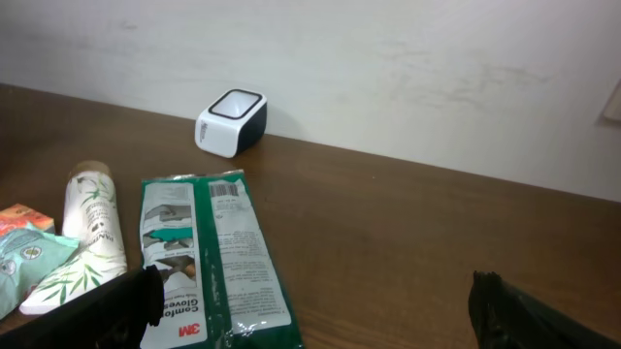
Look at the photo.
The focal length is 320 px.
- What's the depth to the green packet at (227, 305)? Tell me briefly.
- It's roughly 270 mm from the lens.
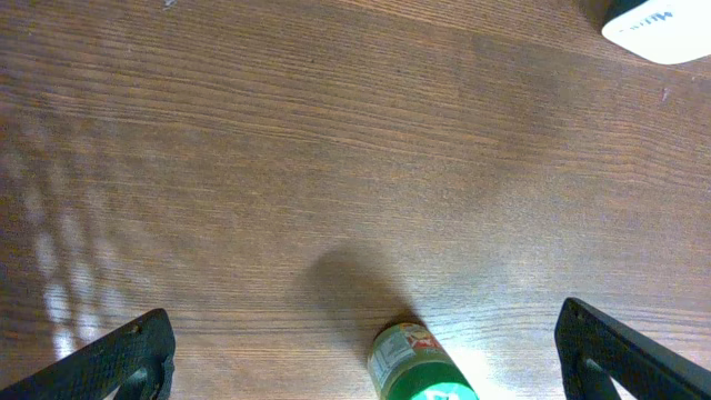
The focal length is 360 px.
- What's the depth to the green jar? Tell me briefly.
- It's roughly 258 mm from the lens.
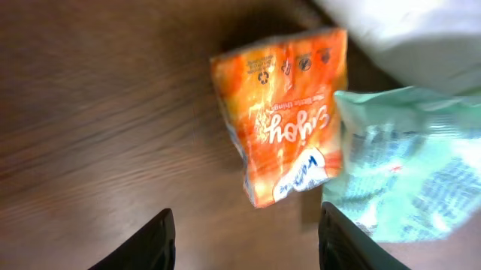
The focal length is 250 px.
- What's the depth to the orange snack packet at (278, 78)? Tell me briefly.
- It's roughly 92 mm from the lens.
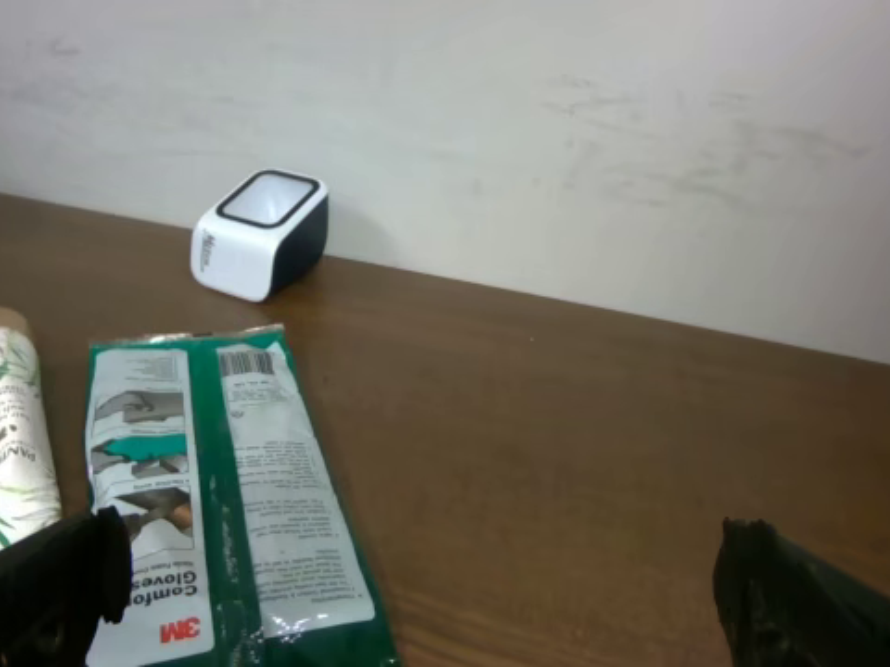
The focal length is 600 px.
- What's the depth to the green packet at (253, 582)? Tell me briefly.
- It's roughly 270 mm from the lens.
